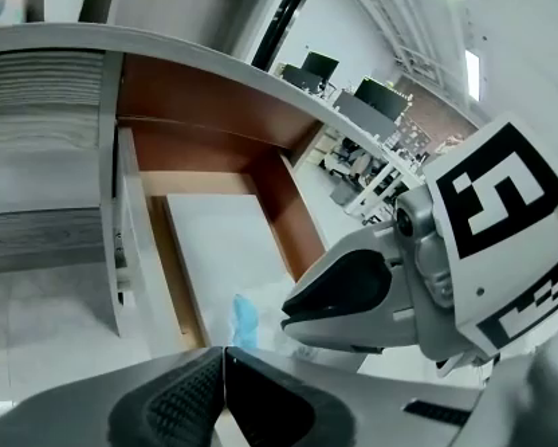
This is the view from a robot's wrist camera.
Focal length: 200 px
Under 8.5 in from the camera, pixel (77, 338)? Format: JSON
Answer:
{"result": false}
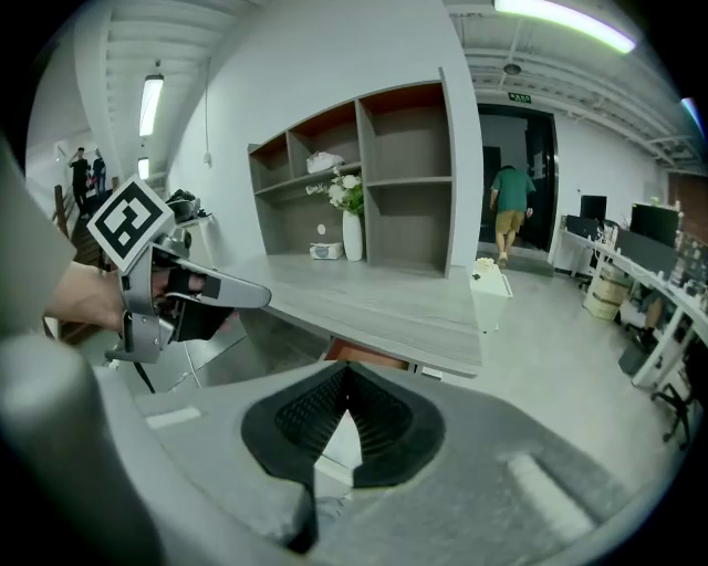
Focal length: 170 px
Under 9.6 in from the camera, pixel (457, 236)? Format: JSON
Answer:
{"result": false}
